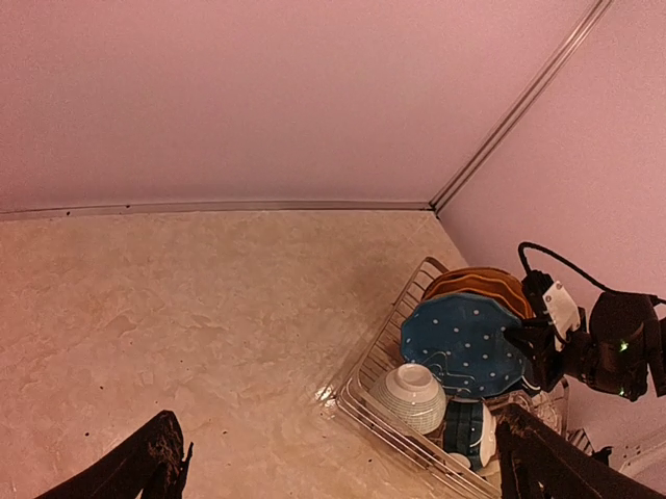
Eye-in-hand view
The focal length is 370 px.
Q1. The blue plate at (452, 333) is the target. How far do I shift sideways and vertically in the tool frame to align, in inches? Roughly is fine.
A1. 7 right / 9 down

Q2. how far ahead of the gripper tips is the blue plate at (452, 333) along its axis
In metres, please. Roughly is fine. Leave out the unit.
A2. 0.34

